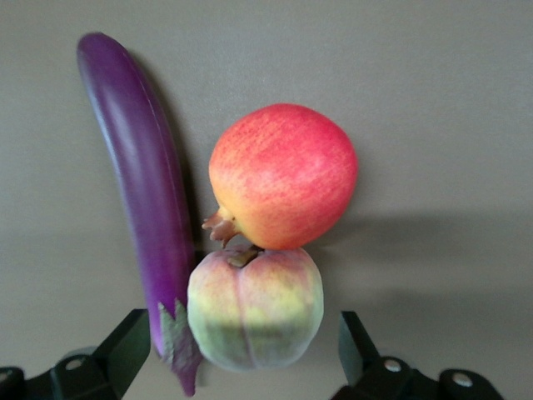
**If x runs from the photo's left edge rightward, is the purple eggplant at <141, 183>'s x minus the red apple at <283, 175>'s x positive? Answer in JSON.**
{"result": "no"}

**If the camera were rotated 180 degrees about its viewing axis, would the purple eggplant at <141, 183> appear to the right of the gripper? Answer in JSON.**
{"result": "yes"}

